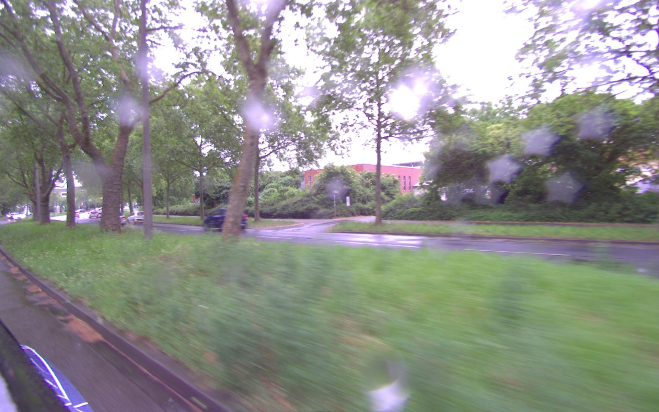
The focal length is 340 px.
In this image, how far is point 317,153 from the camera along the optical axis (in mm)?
28830

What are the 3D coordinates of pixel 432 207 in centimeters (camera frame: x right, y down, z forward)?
(824, 18, 2611)

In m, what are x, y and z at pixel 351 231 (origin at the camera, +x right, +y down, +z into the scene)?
(1.64, 1.53, 20.39)

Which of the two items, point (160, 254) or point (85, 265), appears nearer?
point (85, 265)

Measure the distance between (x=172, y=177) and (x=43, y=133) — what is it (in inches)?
815

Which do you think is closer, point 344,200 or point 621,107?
point 621,107

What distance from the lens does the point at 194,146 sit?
3480 cm

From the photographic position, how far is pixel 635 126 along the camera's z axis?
59.7ft

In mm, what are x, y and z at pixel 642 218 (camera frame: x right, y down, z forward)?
(15975, 664, 17184)

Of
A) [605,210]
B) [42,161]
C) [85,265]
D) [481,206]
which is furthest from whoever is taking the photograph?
[42,161]

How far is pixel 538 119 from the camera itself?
646 inches

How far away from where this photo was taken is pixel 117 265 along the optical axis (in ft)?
23.0

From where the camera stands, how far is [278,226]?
2729 centimetres

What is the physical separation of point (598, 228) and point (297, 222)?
19.8 m

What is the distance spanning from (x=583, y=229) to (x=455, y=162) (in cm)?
1233

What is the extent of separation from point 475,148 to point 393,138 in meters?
5.82

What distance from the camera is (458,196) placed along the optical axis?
30104 millimetres

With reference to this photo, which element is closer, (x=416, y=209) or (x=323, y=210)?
(x=416, y=209)

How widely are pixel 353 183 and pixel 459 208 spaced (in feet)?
43.4

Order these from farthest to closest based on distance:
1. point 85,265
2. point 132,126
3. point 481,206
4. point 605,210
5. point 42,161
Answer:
1. point 42,161
2. point 481,206
3. point 605,210
4. point 132,126
5. point 85,265

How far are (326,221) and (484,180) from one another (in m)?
12.9

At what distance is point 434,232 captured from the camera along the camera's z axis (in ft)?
56.2

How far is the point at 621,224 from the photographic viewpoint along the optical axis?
1456 cm
